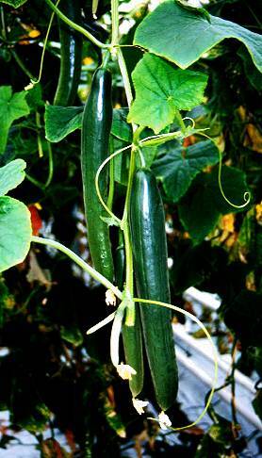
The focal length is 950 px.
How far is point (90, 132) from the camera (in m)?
1.235
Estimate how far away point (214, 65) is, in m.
2.009
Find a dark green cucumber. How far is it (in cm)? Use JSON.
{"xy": [153, 284], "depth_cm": 122.2}
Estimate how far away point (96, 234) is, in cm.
123.9
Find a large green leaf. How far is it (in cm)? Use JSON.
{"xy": [73, 122], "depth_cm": 138.1}
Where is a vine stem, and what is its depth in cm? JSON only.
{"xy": [79, 263], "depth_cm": 124.6}
